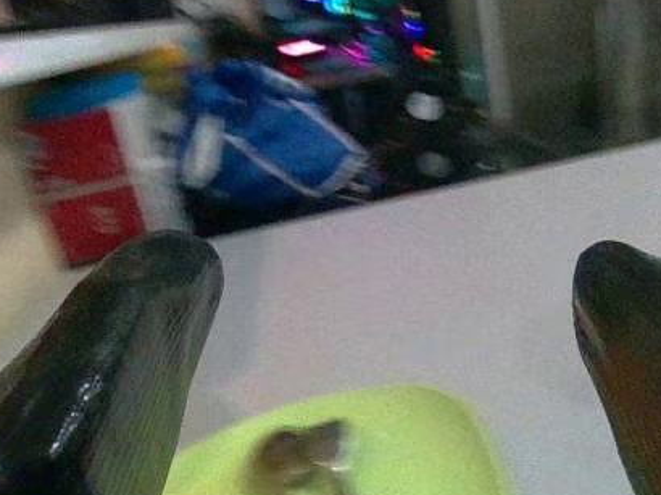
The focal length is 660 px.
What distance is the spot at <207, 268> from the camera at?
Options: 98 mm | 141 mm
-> 98 mm
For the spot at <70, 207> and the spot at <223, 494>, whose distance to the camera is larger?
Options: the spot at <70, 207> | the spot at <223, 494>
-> the spot at <70, 207>
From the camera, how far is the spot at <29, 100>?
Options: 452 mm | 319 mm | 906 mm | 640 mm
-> 906 mm
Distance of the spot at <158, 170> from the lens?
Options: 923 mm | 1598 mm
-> 923 mm
